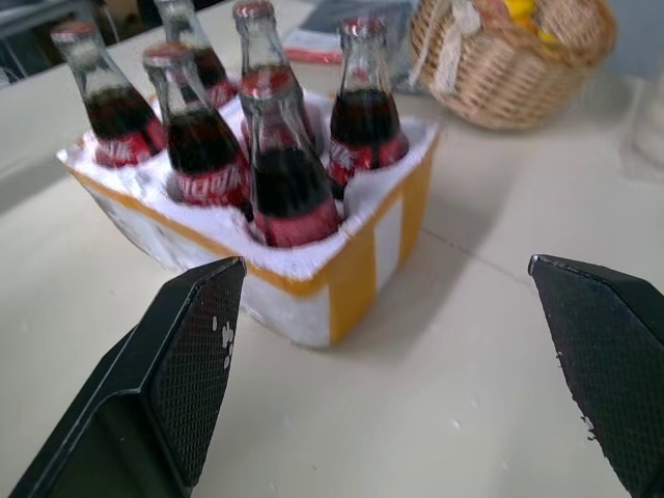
farther one between pixel (175, 292) and pixel (162, 261): pixel (162, 261)
the bottles at (285, 165) camera depth: 21 cm
pixel (212, 226) or pixel (638, 161) nearer camera: pixel (212, 226)
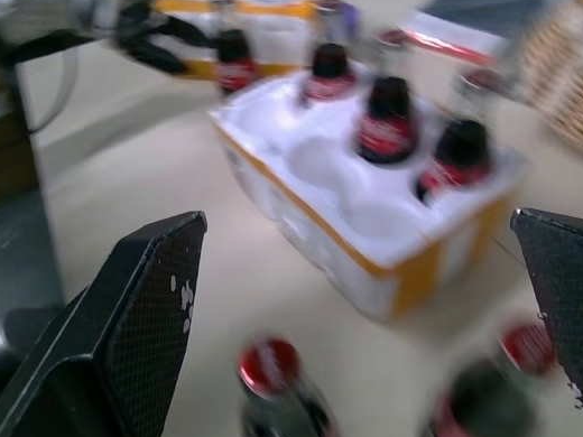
farther one between pixel (136, 365) and pixel (314, 217): pixel (314, 217)
pixel (159, 294) camera depth: 7 cm
pixel (307, 269) or pixel (391, 270) nearer camera: pixel (391, 270)
